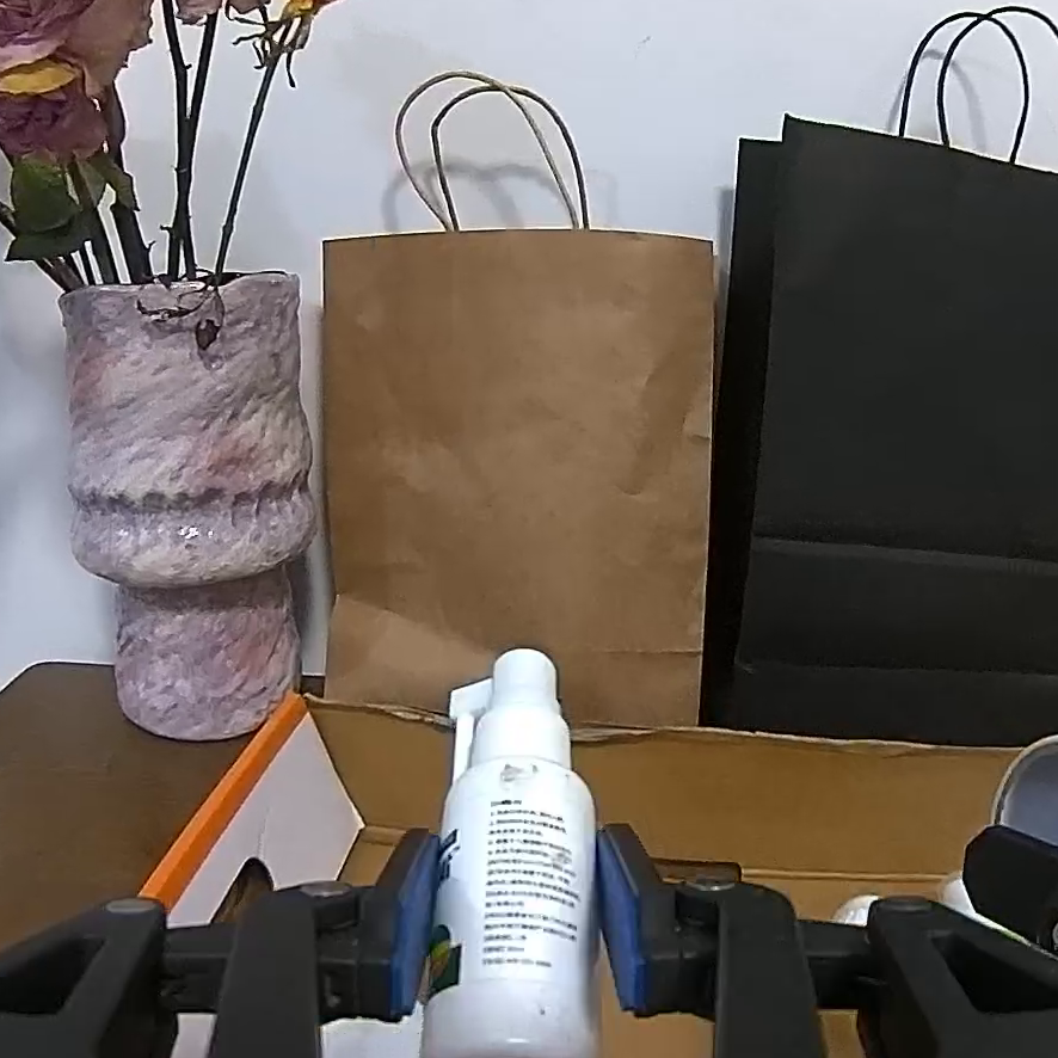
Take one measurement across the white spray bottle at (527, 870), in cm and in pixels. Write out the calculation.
Physical size ~ 2.5 cm
Edge pixels: (441, 870), (595, 870)
Size in pixels = 595 - 441 = 154 px
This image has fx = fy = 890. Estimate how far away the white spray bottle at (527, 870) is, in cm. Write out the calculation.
Depth = focal length * physical size / size in pixels = 890 * 2.5 / 154 = 14.4 cm
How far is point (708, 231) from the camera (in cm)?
45.4
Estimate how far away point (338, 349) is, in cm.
45.1
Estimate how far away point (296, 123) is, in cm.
43.7
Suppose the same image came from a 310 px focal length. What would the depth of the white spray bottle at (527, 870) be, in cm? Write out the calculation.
Depth = focal length * physical size / size in pixels = 310 * 2.5 / 154 = 5.0 cm
